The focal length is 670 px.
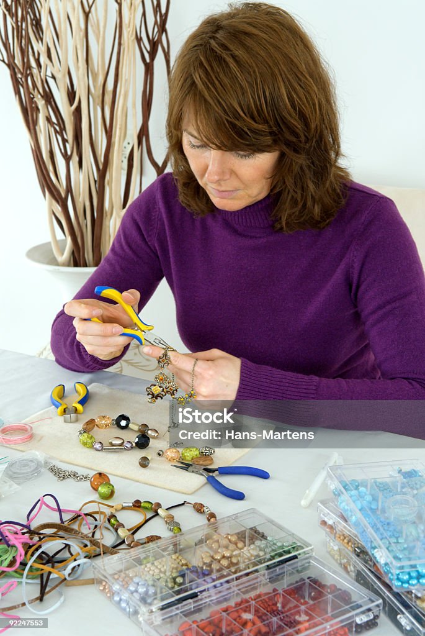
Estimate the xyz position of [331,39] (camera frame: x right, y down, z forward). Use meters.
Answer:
(0.34, -0.80, 1.93)

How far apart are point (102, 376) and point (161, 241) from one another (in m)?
0.34

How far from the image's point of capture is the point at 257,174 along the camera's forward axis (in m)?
1.17

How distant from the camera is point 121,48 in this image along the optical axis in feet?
7.00

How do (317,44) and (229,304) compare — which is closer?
(229,304)

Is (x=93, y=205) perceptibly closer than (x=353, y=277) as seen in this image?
No

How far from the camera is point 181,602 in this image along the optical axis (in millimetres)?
657

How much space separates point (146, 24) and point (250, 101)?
129 cm

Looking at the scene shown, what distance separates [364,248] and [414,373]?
25 centimetres

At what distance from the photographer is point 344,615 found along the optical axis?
0.64m

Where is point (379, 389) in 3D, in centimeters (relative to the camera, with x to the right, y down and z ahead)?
(28, 12, 112)

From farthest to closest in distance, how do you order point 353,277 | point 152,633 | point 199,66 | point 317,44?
point 317,44
point 353,277
point 199,66
point 152,633

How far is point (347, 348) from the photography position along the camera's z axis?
4.53 ft

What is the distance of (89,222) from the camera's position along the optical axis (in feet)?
7.37

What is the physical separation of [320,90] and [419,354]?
479mm

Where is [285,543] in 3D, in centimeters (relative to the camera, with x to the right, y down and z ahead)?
(8, 25, 74)

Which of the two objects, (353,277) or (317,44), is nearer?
(353,277)

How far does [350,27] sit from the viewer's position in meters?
1.90

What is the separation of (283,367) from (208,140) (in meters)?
0.51

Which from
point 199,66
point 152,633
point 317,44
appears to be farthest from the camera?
point 317,44

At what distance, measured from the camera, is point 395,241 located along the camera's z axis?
1224mm

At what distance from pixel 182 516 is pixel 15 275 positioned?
2.16 metres

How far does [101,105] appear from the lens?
215 centimetres
